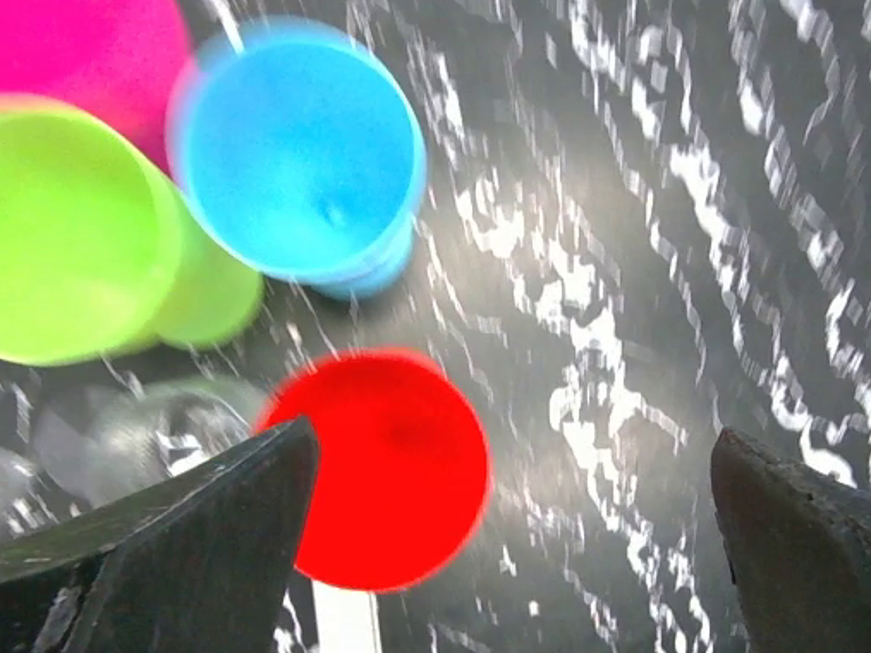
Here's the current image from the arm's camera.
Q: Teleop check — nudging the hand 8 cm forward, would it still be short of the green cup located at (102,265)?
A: Yes
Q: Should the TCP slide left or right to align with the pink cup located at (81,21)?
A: left
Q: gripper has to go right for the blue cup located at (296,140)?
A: No
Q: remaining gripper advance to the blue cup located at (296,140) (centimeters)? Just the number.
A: 17.5
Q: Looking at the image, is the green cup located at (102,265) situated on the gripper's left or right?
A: left
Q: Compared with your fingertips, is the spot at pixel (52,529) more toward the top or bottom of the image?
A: Bottom
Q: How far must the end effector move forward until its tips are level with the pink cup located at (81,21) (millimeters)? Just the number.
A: 166
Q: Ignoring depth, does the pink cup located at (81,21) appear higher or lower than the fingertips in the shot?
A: Higher
